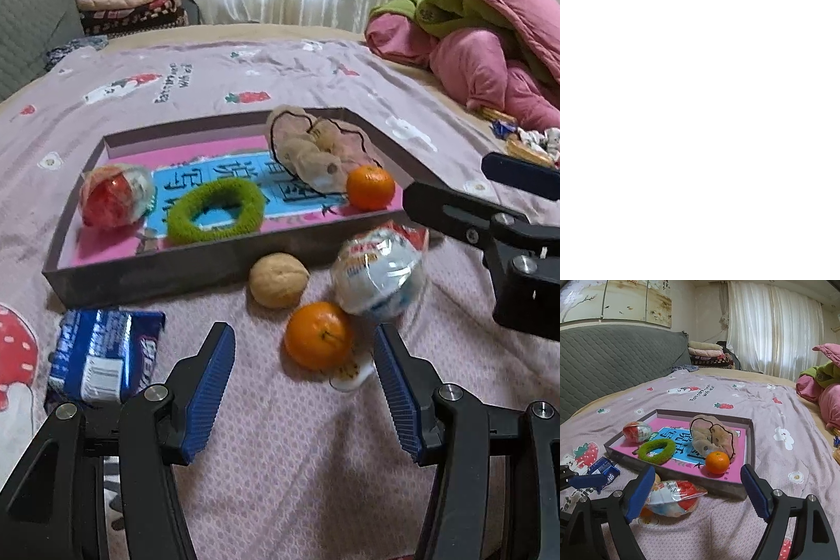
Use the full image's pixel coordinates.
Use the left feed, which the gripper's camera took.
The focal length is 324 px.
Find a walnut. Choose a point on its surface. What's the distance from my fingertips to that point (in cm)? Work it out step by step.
Where the fingertips would meet: at (306, 330), depth: about 13.1 cm
Walnut: at (278, 288), depth: about 17.8 cm
Ahead = object depth - fingertip depth = 17.8 - 13.1 = 4.7 cm
Right of the fingertips: about -1.5 cm
Down from the fingertips: about -1.1 cm
Straight-line distance = sqrt(ahead^2 + right^2 + down^2) = sqrt(4.7^2 + (-1.5)^2 + (-1.1)^2) = 5.1 cm
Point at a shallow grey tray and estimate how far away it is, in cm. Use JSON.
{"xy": [145, 271], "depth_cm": 17.2}
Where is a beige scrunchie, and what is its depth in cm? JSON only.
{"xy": [312, 145], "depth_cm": 25.4}
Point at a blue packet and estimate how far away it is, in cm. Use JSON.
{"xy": [103, 356], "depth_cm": 13.4}
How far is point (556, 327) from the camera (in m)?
0.08
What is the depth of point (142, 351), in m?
0.15
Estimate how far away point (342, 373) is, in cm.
16.9
